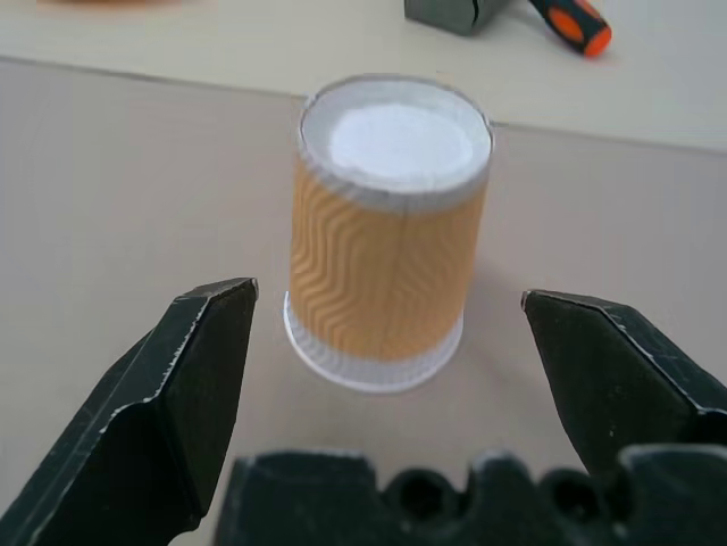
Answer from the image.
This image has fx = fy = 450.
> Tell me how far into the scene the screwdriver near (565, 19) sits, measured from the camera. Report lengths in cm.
33.2cm
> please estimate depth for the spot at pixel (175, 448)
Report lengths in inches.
2.4in
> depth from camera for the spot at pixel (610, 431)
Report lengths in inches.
2.9in
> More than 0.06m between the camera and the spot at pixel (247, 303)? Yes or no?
yes
